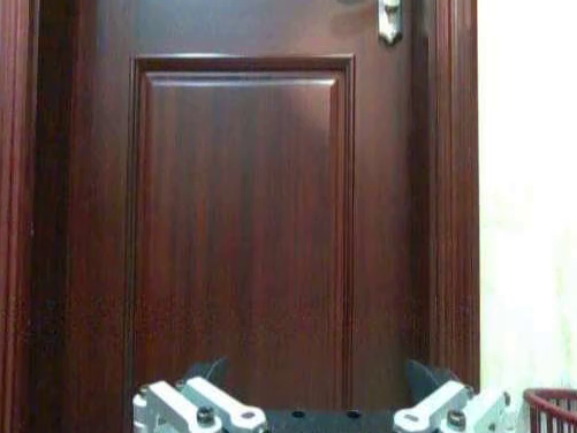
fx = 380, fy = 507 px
Query: Answer this for the image: the spot at pixel (153, 217) closer to the camera than the spot at pixel (432, 203)?
(1) No
(2) Yes
Result: (1) No
Query: Say the depth of the spot at pixel (32, 328).
(1) 25 in
(2) 38 in
(3) 57 in
(4) 87 in
Result: (1) 25 in
Query: Find the distance between the spot at pixel (552, 321) and the spot at pixel (432, 203).
(1) 5 in
(2) 9 in
(3) 3 in
Result: (2) 9 in
Query: Is the spot at pixel (311, 203) farther from the camera than the spot at pixel (452, 46), or is it the other way around?
(1) the spot at pixel (452, 46)
(2) the spot at pixel (311, 203)
Result: (2) the spot at pixel (311, 203)
